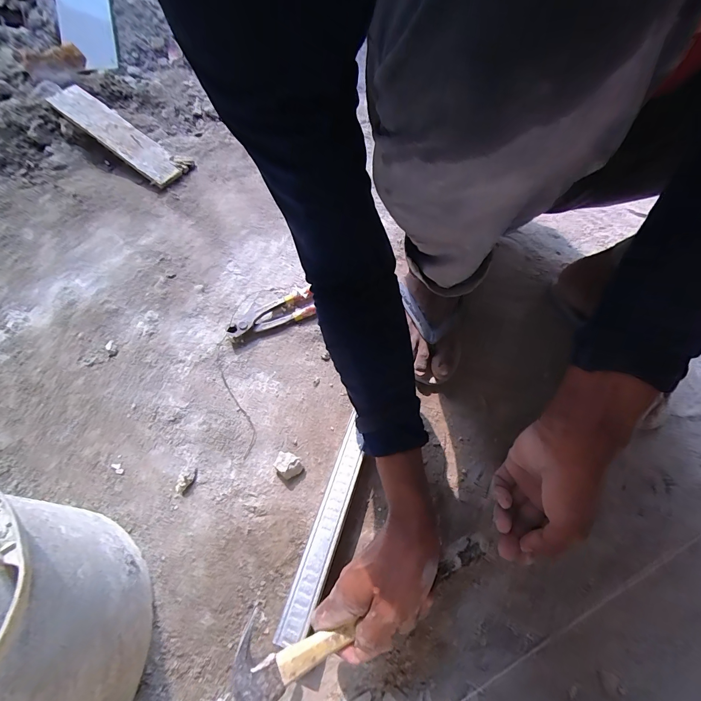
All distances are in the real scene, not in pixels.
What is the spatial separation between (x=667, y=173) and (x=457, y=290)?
0.216 metres

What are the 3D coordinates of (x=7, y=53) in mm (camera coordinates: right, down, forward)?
(-706, -613, 706)

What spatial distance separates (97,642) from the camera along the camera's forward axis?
0.280 meters

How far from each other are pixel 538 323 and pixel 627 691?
1.395 ft

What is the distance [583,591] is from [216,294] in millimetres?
612

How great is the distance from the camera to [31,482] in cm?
42.6

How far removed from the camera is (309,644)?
0.297 meters

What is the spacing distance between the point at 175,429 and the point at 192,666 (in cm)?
25.3

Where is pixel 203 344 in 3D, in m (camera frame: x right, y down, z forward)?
(-0.222, -0.009, 0.517)

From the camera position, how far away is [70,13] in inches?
28.11

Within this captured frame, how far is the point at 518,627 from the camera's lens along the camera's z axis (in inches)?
13.84

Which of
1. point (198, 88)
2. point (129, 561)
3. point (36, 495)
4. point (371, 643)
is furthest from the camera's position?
point (198, 88)

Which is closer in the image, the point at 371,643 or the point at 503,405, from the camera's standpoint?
the point at 371,643

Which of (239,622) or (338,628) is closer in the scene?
(338,628)

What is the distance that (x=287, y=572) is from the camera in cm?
38.0

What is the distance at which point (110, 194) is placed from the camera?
635 millimetres

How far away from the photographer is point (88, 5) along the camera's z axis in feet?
2.372

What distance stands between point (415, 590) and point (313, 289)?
297 millimetres

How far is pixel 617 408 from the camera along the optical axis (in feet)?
0.894

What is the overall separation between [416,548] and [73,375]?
510mm

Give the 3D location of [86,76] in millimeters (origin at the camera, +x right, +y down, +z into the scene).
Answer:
(-537, -559, 698)

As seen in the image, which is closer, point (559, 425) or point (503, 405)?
point (559, 425)

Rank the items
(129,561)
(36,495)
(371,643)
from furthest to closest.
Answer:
1. (36,495)
2. (129,561)
3. (371,643)
